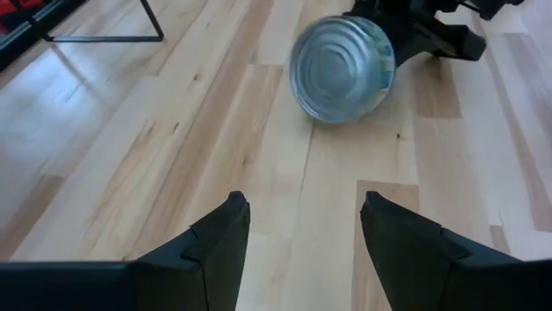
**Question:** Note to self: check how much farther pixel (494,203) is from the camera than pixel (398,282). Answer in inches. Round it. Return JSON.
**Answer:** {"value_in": 5}

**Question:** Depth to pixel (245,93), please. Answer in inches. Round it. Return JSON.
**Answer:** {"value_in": 12}

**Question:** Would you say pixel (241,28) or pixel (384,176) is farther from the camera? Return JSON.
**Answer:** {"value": "pixel (241,28)"}

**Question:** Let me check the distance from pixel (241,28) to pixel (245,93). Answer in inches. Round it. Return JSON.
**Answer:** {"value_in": 5}

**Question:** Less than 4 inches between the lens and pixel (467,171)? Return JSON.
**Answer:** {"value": false}

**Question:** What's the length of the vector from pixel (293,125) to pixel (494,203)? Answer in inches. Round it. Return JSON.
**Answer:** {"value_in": 7}

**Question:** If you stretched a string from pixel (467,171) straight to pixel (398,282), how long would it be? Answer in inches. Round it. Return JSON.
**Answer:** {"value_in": 7}

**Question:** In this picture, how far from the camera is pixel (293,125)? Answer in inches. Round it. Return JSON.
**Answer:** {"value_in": 10}

